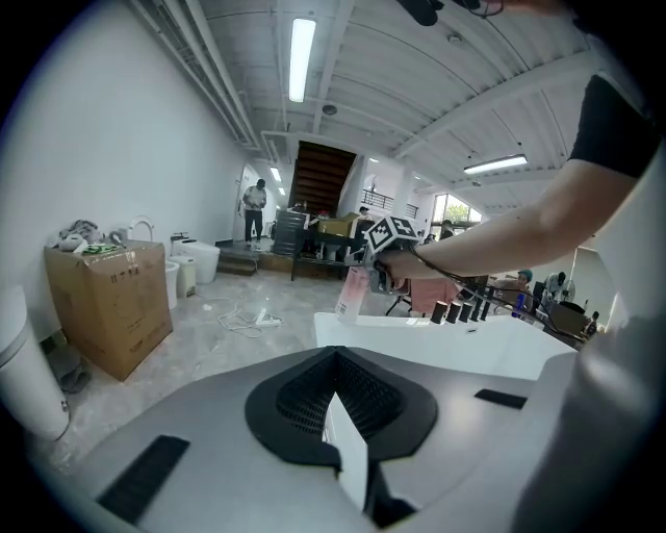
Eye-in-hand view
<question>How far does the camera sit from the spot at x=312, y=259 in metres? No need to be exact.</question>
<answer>2.8</answer>
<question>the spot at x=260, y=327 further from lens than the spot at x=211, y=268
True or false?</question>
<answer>false</answer>
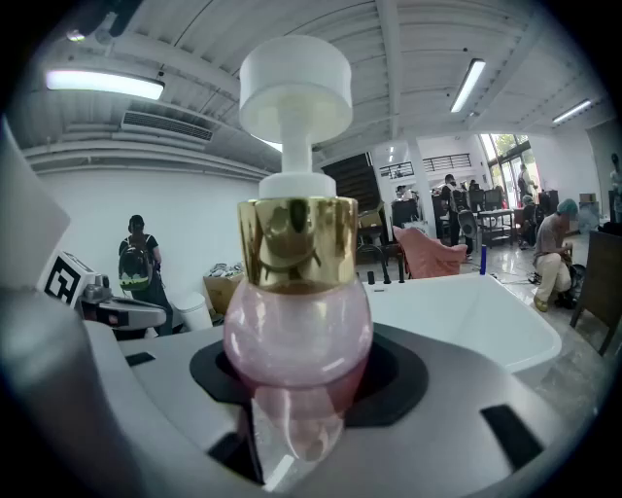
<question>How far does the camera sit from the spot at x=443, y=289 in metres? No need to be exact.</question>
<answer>0.7</answer>
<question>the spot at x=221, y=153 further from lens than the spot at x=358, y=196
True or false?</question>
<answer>false</answer>
